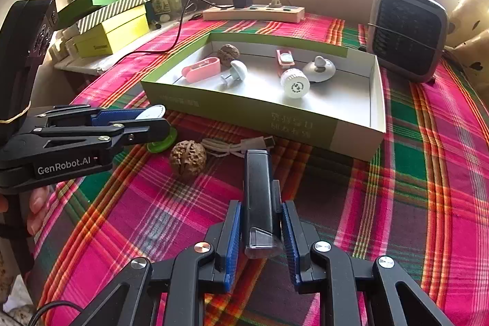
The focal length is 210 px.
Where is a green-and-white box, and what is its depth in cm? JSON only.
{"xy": [355, 102], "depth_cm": 20.4}
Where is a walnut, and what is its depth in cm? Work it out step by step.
Position in the image: (187, 158)
Opposite edges: (184, 140), (192, 177)
Size in pixels = sqrt((192 - 184)^2 + (177 - 140)^2) = 38 px
Physical size: about 2.8 cm
Distance from the camera = focal length * physical size / size in pixels = 210 * 2.8 / 38 = 15.5 cm
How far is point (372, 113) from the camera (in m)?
0.18
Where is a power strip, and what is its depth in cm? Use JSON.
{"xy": [286, 14], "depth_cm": 38.8}
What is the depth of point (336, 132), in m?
0.15
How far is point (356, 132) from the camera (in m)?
0.14
